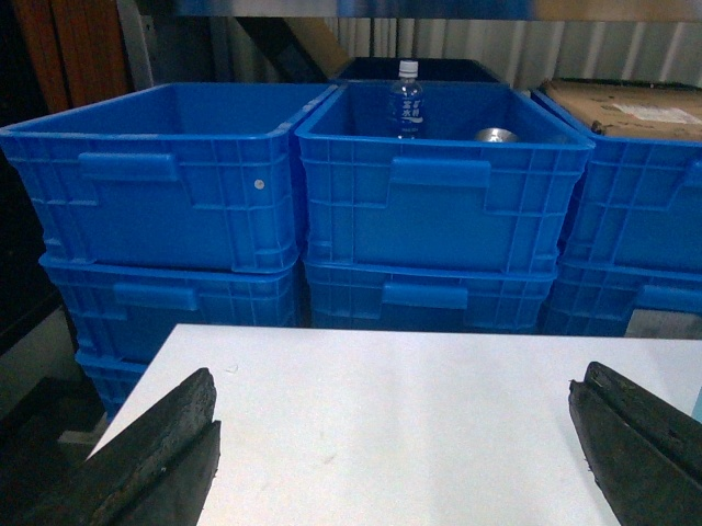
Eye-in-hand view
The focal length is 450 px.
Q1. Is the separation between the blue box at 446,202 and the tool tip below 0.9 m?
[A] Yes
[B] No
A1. [A] Yes

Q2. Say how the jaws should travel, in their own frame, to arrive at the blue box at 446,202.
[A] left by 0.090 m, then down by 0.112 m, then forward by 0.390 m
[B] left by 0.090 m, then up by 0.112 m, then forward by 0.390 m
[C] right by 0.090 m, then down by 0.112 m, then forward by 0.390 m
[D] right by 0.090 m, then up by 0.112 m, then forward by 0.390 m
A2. [C] right by 0.090 m, then down by 0.112 m, then forward by 0.390 m

